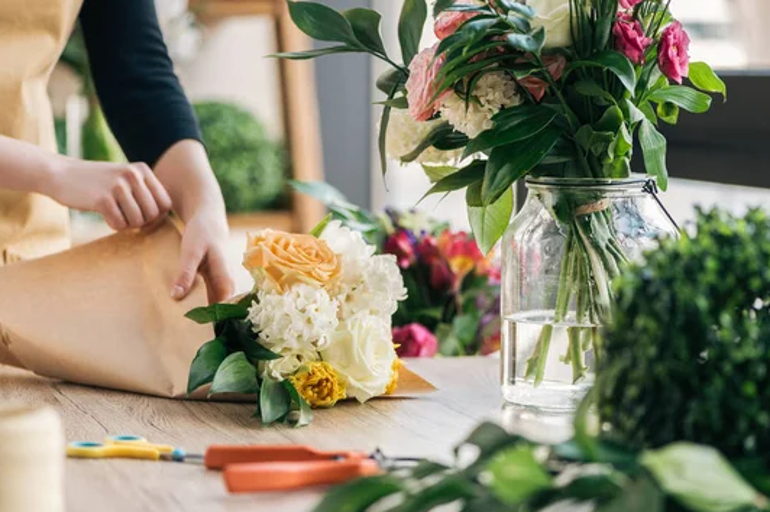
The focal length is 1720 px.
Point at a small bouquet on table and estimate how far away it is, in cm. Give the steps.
Location: (306, 326)
Opposite edges: (190, 392), (395, 259)
Size in the image = sqrt((395 - 190)^2 + (392 - 259)^2) = 244 px
Actual size ≈ 23.5 cm
Depth = focal length * actual size / size in the image = 1720 * 23.5 / 244 = 165.7 cm
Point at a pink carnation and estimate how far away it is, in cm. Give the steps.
Location: (424, 84)
Opposite edges: (420, 120), (427, 48)
Size in the image = sqrt((427 - 420)^2 + (120 - 48)^2) = 72 px
Actual size ≈ 6.5 cm
Depth = focal length * actual size / size in the image = 1720 * 6.5 / 72 = 155.3 cm
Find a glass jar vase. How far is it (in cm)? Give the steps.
Location: (568, 281)
Opposite edges: (521, 402), (605, 180)
Size in the image = sqrt((605 - 521)^2 + (402 - 180)^2) = 237 px
Actual size ≈ 22.1 cm
Depth = focal length * actual size / size in the image = 1720 * 22.1 / 237 = 160.4 cm
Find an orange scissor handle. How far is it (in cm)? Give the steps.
Location: (269, 454)
Opposite edges: (204, 456), (364, 454)
Size in the image = sqrt((364 - 204)^2 + (456 - 454)^2) = 160 px
Actual size ≈ 13.2 cm
Depth = focal length * actual size / size in the image = 1720 * 13.2 / 160 = 141.9 cm
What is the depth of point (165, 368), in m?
1.723
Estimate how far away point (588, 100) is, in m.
1.538
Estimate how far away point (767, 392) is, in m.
1.244
